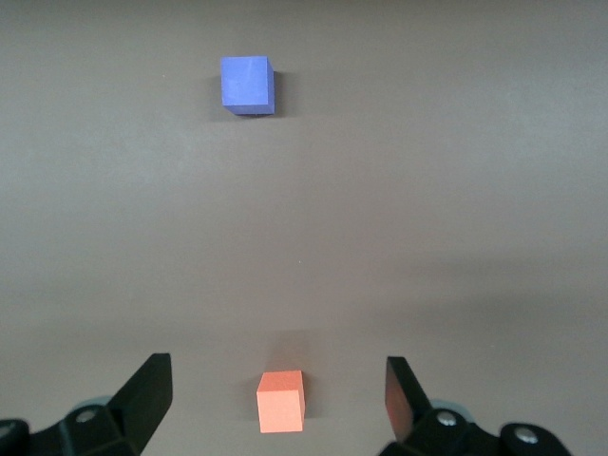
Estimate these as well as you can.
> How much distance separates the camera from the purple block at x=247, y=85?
0.47 meters.
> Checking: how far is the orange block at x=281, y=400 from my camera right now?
0.52 meters.
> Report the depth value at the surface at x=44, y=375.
0.59 meters.
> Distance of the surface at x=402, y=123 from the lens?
0.52 meters.
